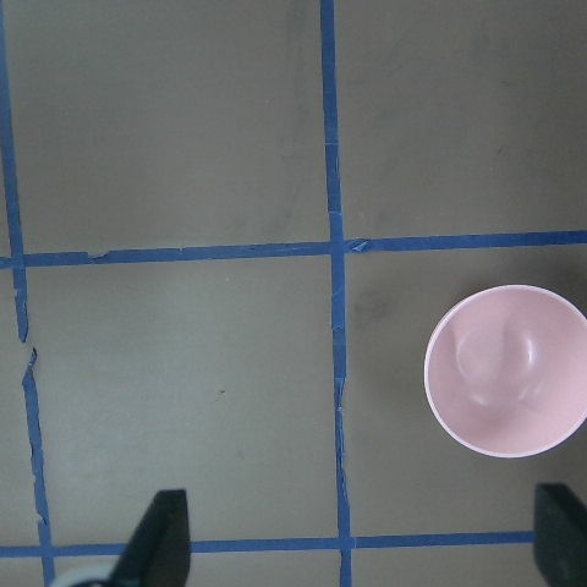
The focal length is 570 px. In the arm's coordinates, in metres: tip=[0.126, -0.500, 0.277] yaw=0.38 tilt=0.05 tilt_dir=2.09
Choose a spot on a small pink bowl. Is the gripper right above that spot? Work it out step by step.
Small pink bowl: at (514, 369)
Going straight down, the gripper lands at: (337, 349)
Gap right in the picture ≈ 0.135 m
Gap up in the picture ≈ -0.018 m
Picture right, in the arm's axes = (cos(yaw), sin(yaw)) = (cos(0.38), sin(0.38)) = (0.929, 0.371)
Picture up, in the arm's axes = (-sin(yaw), cos(yaw)) = (-0.371, 0.929)
Move = gap right * picture right + gap up * picture up = 0.135 * (0.929, 0.371) + (-0.018) * (-0.371, 0.929) = (0.132, 0.033) m
Goal = tip + move = (0.126, -0.500) + (0.132, 0.033) = (0.258, -0.467) m
Length of the move = sqrt(0.132^2 + 0.033^2) = 0.136 m
Lined up (within 0.02 m)? 0.136 >= 0.02, so no
